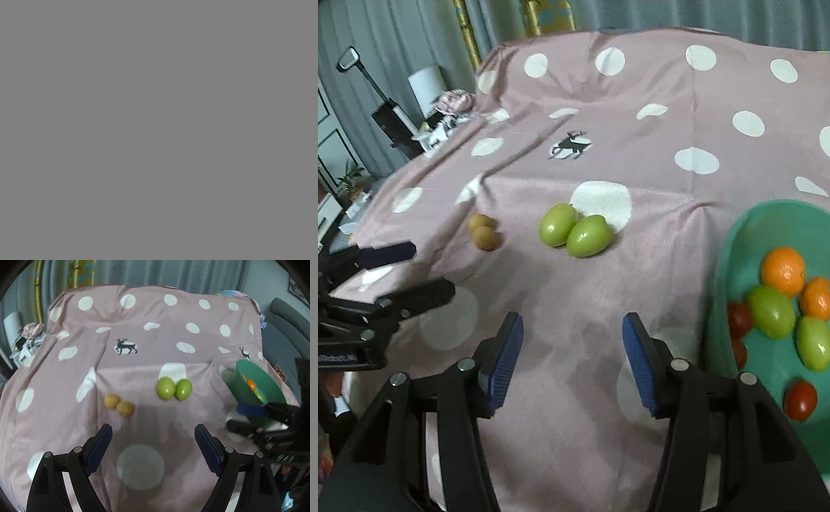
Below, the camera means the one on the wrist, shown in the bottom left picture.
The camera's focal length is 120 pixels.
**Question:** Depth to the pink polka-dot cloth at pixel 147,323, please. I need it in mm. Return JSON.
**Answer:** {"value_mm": 454}

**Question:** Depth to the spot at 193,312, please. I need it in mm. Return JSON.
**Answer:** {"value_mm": 479}

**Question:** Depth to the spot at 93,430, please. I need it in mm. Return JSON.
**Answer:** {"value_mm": 147}

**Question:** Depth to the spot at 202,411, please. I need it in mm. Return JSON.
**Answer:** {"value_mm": 221}

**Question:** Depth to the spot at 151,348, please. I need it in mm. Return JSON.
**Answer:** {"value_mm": 338}

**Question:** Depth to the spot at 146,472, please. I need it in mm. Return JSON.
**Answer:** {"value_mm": 141}

